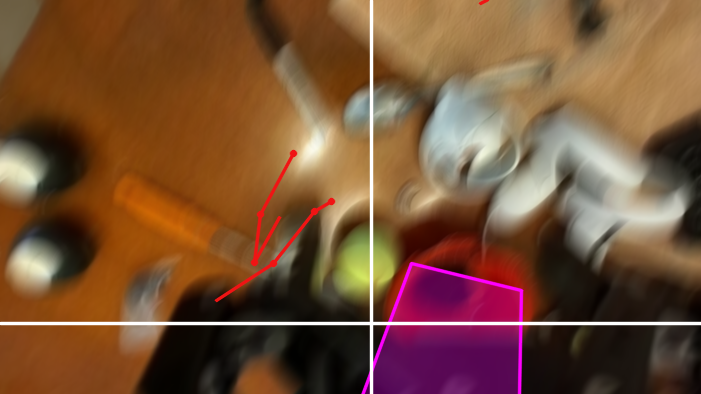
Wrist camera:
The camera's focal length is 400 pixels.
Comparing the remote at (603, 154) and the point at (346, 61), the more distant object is the point at (346, 61).
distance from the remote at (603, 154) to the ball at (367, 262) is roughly 223mm
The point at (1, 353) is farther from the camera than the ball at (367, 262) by 79mm.
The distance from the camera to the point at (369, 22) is 368mm.
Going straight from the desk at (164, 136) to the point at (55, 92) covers 103mm.
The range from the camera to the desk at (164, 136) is 396mm.
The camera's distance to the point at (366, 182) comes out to 422mm.
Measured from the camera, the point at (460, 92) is 350mm away.
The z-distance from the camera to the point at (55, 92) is 378mm.
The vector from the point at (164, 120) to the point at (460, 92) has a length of 281mm.
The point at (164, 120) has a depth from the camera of 391mm.
